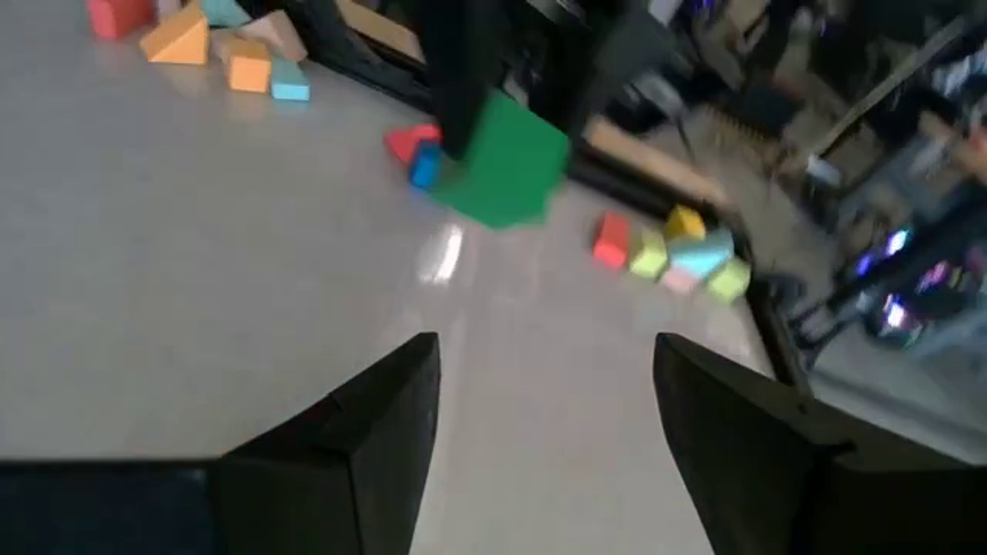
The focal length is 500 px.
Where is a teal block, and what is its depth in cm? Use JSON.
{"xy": [697, 256], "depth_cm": 46.7}
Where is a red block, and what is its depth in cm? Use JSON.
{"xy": [614, 228], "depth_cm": 50.3}
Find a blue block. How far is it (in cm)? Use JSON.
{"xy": [289, 84], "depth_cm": 42.9}
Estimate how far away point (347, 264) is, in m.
0.349
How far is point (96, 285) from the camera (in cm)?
26.7
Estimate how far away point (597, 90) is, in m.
0.179
